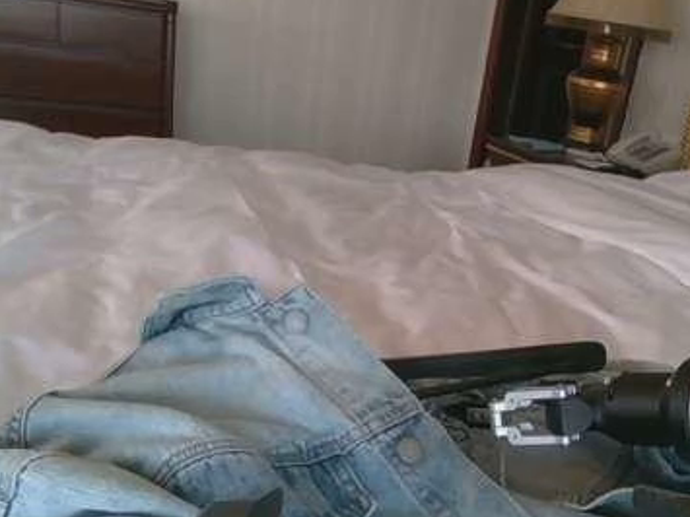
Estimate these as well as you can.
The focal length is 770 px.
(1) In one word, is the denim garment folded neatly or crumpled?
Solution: Crumpled
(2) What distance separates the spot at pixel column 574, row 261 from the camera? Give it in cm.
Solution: 112.8 centimetres
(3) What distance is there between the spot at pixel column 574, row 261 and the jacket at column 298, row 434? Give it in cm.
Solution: 74.6 centimetres
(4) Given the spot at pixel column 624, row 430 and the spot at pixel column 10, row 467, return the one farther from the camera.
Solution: the spot at pixel column 624, row 430
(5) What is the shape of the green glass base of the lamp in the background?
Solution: The base of the lamp is not green glass; it is a shiny, brass-coloured base with a rounded, urn-like shape.
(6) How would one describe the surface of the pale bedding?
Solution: The bedding is a plain, pale fabric marked by numerous wrinkles and creases.
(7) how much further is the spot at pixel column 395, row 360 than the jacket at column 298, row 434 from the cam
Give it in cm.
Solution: 11.0 centimetres
